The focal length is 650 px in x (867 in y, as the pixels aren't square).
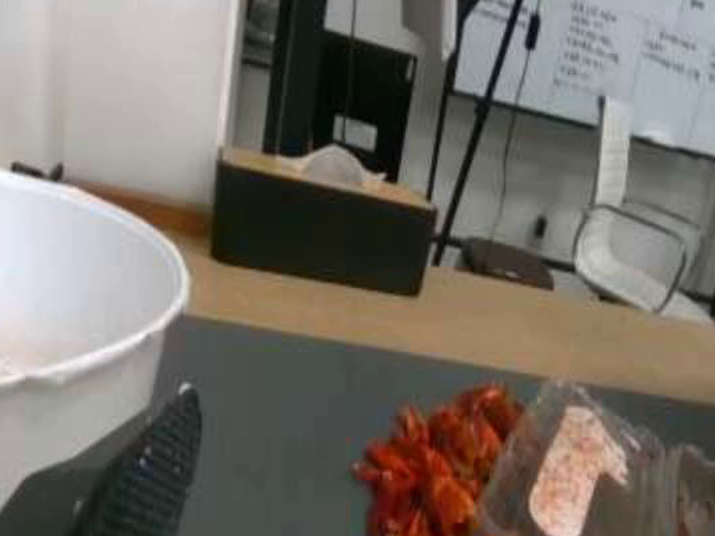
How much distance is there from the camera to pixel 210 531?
1.143 ft

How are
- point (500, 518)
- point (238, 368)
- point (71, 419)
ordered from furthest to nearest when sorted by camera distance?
point (238, 368), point (500, 518), point (71, 419)

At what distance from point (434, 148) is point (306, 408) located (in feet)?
7.131

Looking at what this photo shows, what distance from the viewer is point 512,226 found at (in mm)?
3001

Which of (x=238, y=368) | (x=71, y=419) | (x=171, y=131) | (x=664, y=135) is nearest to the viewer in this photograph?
(x=71, y=419)

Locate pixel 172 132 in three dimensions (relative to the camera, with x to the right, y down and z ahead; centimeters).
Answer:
(-19.6, -10.8, 72.1)

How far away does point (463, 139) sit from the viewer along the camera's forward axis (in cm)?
283.5

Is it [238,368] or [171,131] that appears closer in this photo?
[238,368]

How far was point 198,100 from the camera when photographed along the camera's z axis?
71.6 cm

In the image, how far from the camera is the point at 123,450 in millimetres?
94

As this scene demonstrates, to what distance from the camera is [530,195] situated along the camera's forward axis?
296.9 centimetres

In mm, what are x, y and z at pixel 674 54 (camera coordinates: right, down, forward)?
(1321, -669, 2648)

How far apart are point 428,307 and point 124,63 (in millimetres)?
369

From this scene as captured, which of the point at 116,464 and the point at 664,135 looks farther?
the point at 664,135

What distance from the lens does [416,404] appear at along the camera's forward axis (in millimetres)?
508

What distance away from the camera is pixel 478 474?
41.8 cm

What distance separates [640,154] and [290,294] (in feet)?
8.997

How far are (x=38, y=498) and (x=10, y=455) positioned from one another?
197 mm

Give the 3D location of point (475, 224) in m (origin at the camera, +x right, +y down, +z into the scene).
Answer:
(0.548, -0.148, 2.979)

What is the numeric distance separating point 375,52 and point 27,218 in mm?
2409

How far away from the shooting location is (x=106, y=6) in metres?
0.683

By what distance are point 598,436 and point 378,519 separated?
0.177m

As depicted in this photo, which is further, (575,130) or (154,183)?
(575,130)
